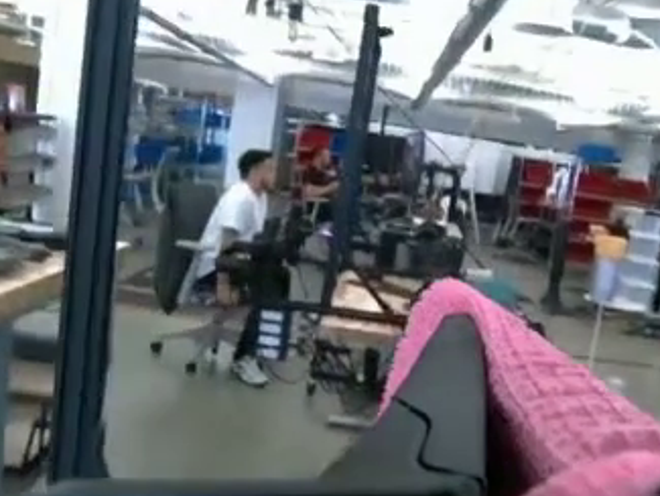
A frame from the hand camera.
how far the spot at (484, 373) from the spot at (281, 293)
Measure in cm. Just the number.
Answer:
221.9
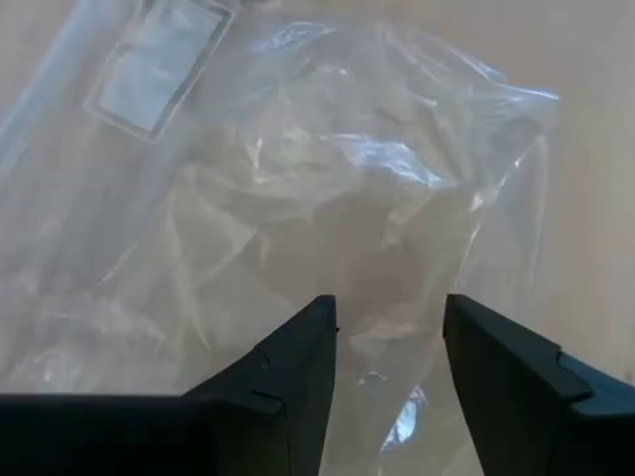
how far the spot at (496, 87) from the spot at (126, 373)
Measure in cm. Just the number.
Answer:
14.4
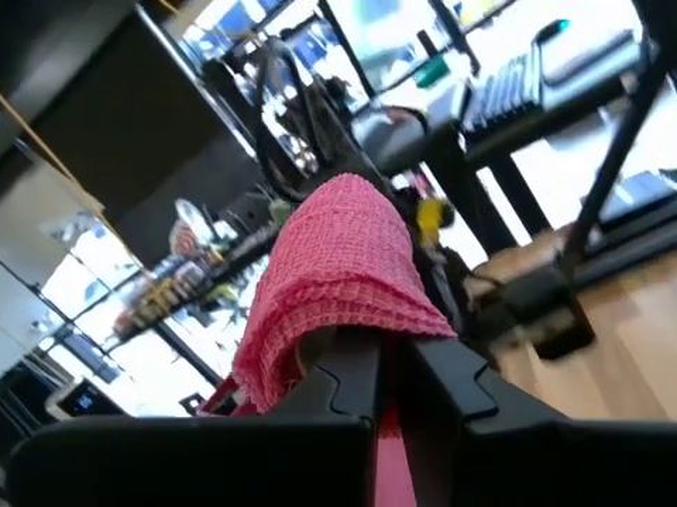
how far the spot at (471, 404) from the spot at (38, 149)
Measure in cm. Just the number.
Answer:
433.8
